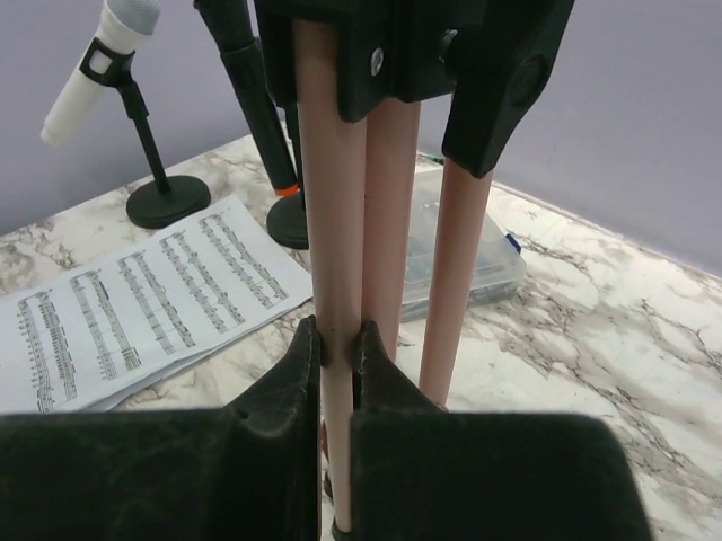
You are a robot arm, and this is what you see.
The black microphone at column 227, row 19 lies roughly 37.5 cm from the fingertips.
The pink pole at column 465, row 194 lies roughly 5.9 cm from the fingertips.
